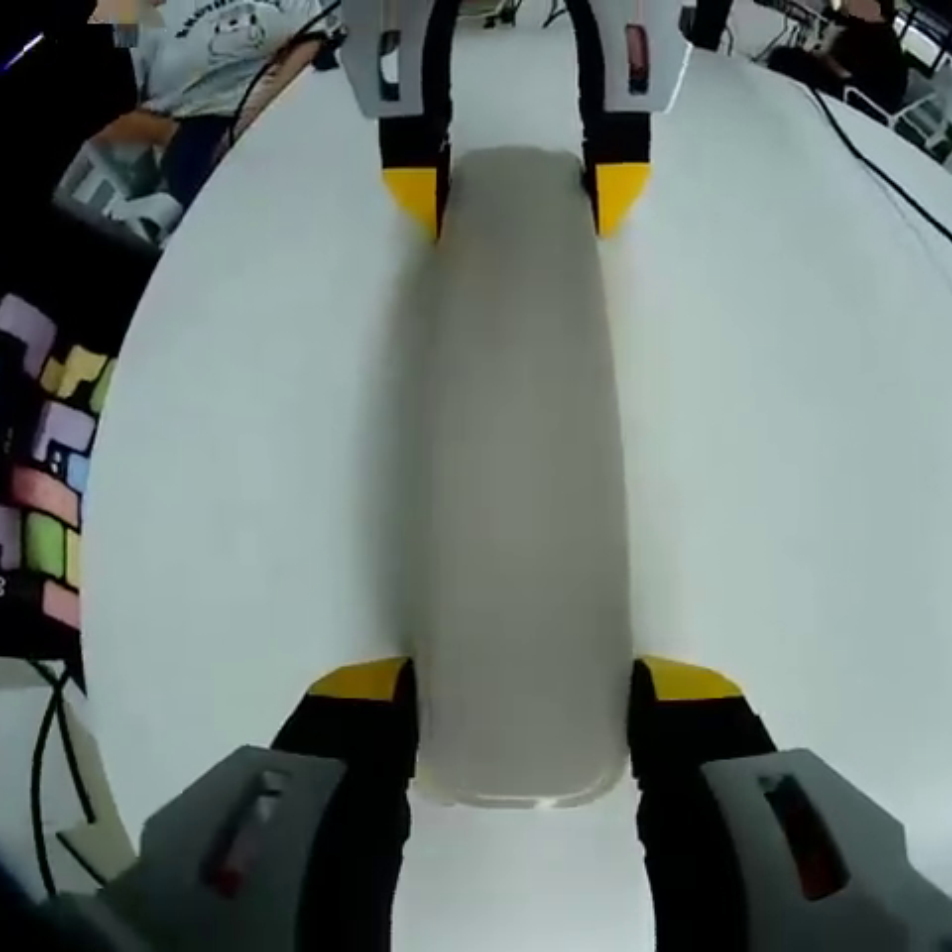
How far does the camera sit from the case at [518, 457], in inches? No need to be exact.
Its depth is about 4 in.
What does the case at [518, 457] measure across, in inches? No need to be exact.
I'd put it at 2 in.
